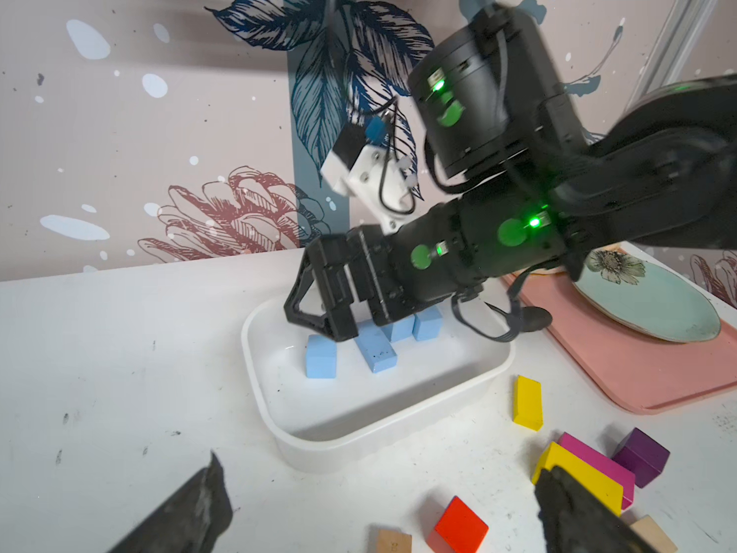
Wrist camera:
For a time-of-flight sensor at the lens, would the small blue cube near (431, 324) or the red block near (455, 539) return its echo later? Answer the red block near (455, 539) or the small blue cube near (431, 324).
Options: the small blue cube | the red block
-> the small blue cube
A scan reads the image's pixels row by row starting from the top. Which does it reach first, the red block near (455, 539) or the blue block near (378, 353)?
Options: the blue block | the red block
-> the blue block
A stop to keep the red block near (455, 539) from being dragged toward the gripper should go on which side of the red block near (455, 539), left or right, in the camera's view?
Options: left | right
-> left
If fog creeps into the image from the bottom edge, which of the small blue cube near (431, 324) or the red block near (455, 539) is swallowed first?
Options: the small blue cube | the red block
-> the red block
